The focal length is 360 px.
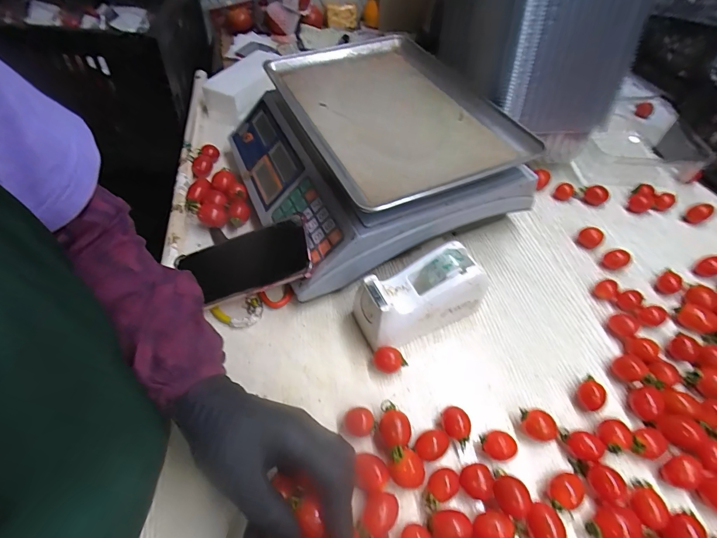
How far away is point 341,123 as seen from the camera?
1.517ft

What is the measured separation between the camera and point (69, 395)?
193mm

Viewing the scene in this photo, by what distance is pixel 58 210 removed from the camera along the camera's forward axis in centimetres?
25.1

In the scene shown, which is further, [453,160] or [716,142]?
[716,142]

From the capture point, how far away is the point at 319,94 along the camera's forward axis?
1.660 ft

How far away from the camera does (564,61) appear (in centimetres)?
43.9

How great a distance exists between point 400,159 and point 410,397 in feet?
0.846

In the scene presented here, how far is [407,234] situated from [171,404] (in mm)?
270

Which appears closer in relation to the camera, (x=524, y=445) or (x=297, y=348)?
(x=524, y=445)

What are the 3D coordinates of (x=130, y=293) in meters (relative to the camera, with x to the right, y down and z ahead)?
(-0.173, 0.018, 0.277)

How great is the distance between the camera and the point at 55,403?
0.187 metres

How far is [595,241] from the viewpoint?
18.58 inches

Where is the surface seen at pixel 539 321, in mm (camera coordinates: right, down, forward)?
(206, 60, 416)

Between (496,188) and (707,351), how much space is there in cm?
26.9

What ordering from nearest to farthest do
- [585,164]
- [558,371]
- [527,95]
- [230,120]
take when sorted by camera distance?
[558,371] → [527,95] → [585,164] → [230,120]

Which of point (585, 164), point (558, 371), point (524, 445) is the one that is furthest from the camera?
point (585, 164)

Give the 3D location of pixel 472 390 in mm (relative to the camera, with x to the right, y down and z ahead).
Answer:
(114, 122, 366)

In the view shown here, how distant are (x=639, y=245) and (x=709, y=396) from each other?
203mm

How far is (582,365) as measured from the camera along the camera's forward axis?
380 mm

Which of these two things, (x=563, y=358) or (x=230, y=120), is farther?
(x=230, y=120)

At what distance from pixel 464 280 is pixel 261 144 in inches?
14.00

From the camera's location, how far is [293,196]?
451 mm

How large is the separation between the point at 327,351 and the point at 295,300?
7.3 cm
